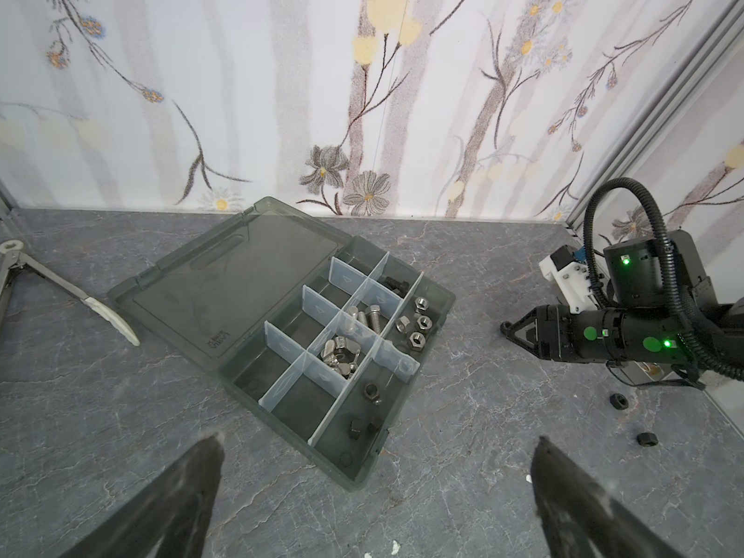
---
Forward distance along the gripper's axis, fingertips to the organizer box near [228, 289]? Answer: That'd be 34.6 cm.
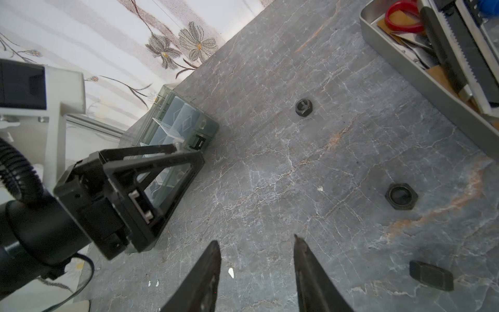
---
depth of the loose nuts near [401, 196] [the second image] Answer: Approximately 15.8 cm.
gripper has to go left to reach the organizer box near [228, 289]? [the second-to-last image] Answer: Yes.
